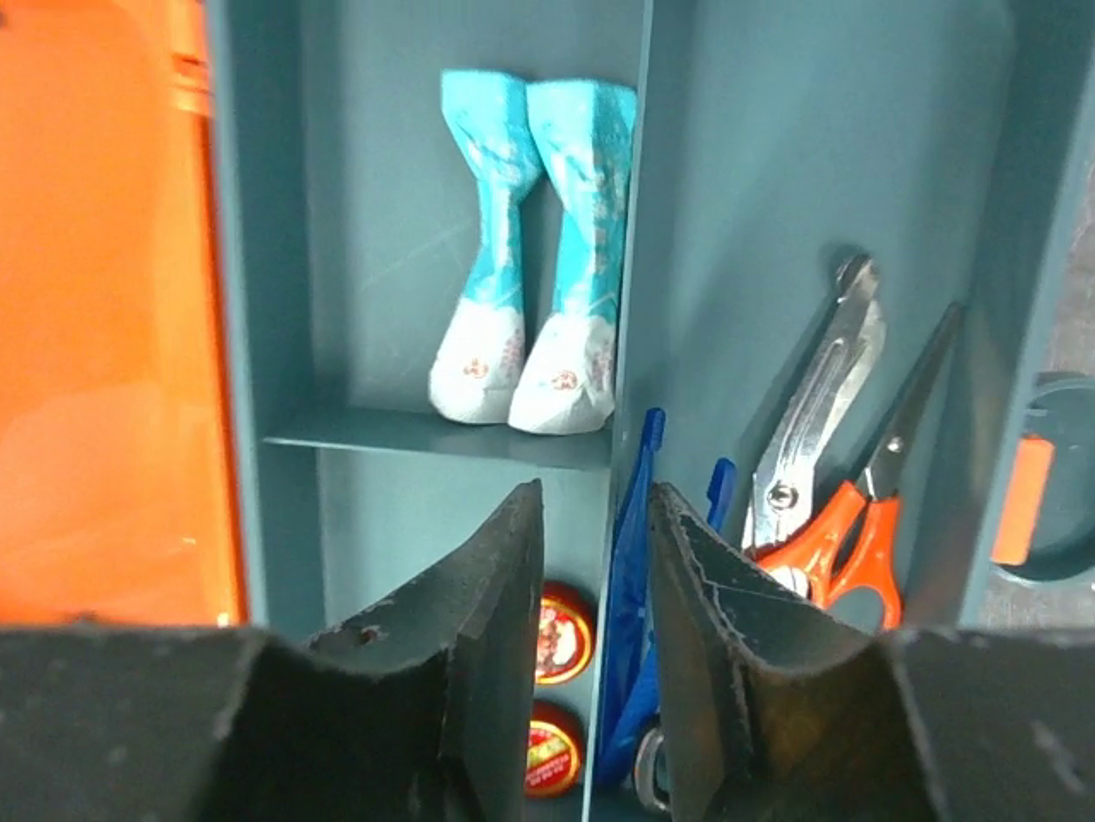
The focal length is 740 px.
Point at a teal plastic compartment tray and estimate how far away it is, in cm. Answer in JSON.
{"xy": [864, 124], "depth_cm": 15.1}
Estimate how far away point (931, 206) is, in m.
0.15
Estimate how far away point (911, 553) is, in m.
0.17
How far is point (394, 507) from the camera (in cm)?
18.1
